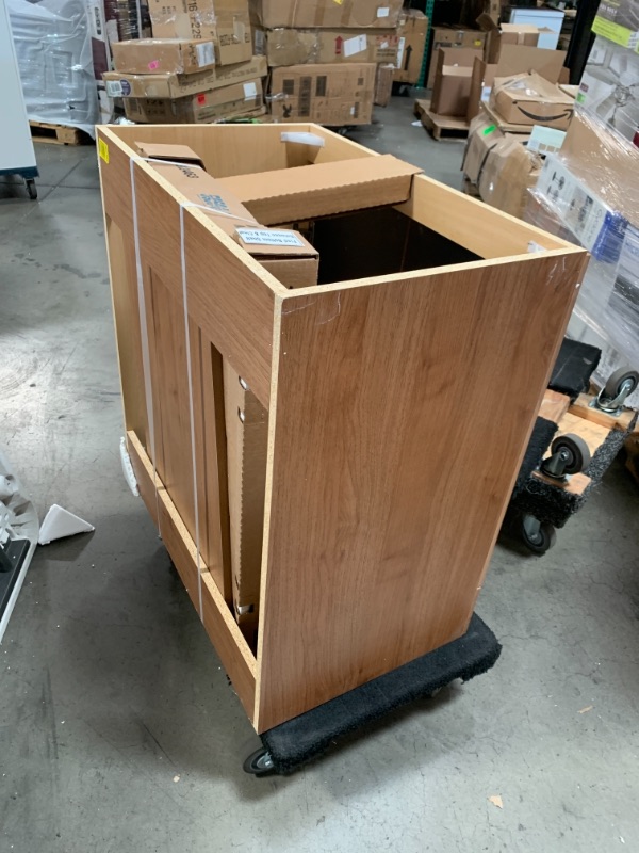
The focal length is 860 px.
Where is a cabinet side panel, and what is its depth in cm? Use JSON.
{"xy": [397, 464], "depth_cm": 148.9}
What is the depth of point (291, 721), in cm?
175.9
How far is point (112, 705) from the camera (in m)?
1.976
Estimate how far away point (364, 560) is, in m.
1.595
